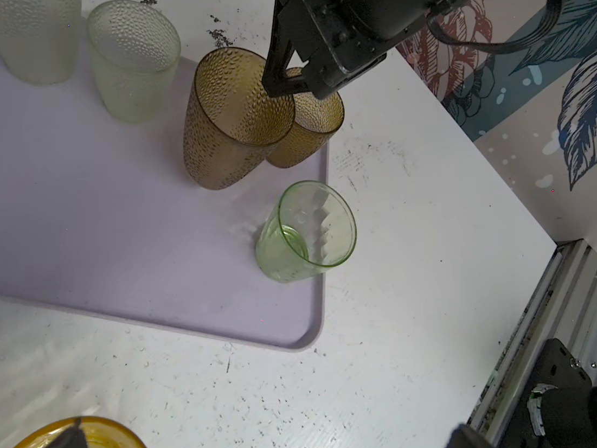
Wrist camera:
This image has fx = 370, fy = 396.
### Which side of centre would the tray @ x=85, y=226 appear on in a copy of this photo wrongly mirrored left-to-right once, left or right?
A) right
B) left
A

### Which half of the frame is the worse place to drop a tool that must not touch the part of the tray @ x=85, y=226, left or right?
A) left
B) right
A

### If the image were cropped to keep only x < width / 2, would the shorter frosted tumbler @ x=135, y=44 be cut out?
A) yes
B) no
B

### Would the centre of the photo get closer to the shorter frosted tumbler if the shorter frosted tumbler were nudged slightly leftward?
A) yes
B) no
B

